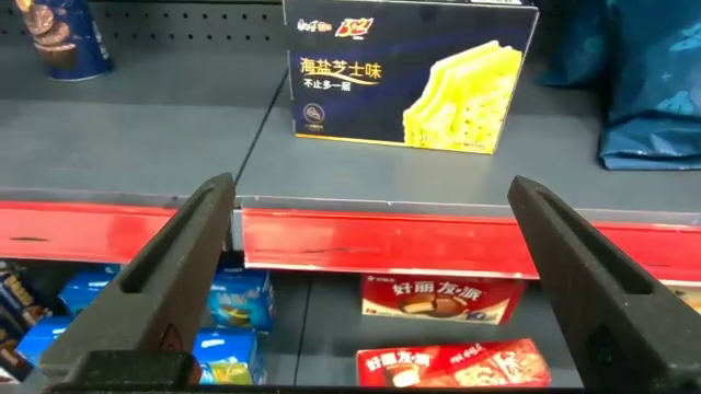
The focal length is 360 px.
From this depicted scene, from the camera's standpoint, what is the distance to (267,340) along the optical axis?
0.589m

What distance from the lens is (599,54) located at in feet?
1.111

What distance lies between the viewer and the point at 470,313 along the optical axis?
1.965 ft

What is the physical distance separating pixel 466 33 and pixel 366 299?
476 mm

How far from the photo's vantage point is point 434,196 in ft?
0.766

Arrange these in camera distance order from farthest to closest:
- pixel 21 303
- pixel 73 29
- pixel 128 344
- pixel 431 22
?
pixel 21 303 > pixel 73 29 > pixel 431 22 > pixel 128 344

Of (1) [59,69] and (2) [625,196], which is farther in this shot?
(1) [59,69]

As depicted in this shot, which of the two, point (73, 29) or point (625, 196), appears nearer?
point (625, 196)

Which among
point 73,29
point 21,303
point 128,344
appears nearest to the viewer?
point 128,344

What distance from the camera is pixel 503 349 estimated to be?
0.481 meters

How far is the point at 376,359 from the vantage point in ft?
1.550

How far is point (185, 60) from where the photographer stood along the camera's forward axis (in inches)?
17.19

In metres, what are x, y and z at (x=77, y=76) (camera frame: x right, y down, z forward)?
(-0.289, -0.128, 0.378)

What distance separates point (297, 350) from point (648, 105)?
0.543 m

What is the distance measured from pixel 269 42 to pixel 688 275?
468mm

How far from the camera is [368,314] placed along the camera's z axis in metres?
0.627

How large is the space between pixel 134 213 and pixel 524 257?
10.09 inches

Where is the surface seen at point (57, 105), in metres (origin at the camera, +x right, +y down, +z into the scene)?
(-0.276, -0.086, 0.336)

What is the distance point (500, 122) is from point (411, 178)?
7.6 centimetres

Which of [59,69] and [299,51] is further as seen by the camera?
[59,69]

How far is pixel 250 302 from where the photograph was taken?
0.549 meters

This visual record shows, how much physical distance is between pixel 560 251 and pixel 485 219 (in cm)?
13.6

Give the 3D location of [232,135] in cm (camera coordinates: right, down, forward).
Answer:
(-9.7, -5.1, 29.7)
